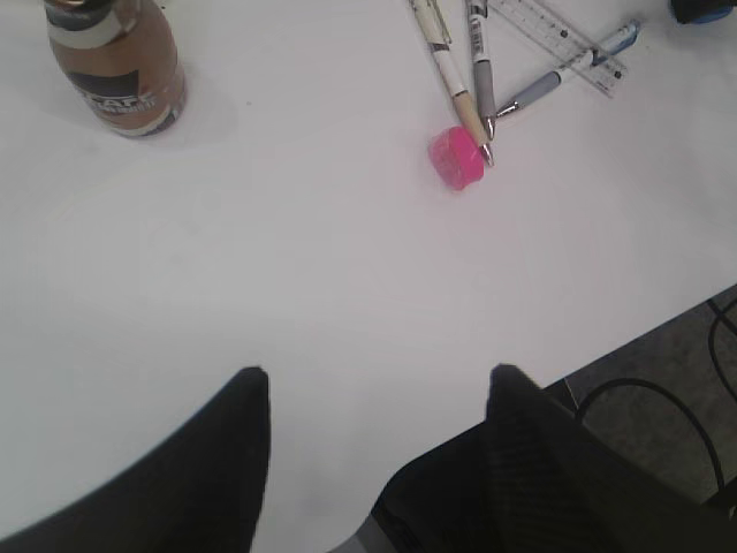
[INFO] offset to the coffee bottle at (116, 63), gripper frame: left 4.8 inches, up 2.4 inches and forward 7.0 inches
